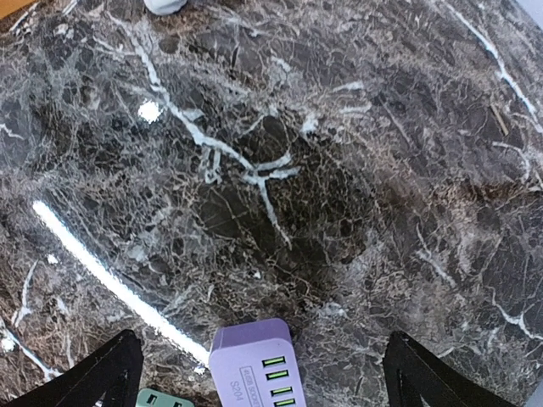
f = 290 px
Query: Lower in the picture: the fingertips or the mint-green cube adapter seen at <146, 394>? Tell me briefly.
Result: The mint-green cube adapter seen at <146, 394> is lower in the picture.
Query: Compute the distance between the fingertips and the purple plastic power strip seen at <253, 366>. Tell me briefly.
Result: That's about 6 centimetres.
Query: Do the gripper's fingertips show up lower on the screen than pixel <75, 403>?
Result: No.
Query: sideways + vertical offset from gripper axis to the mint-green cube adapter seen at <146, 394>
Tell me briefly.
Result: Go 8 centimetres left and 10 centimetres down.
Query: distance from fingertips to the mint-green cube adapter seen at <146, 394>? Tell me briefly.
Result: 13 centimetres.
